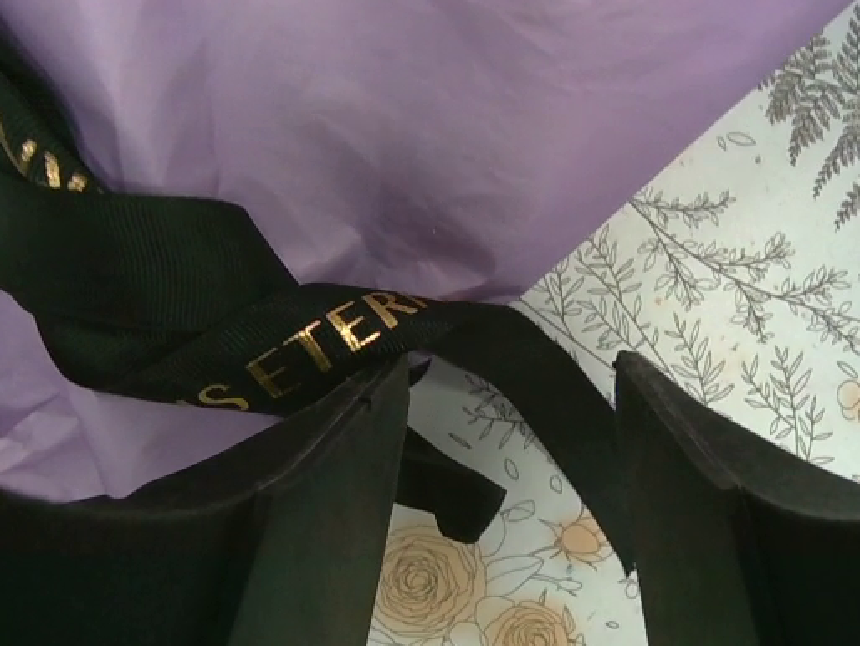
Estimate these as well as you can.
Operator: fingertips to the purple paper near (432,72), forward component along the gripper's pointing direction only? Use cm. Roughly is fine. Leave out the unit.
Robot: 3
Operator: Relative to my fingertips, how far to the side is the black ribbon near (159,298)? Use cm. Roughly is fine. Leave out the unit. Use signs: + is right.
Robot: -6
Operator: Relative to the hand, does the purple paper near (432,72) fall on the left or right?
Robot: left
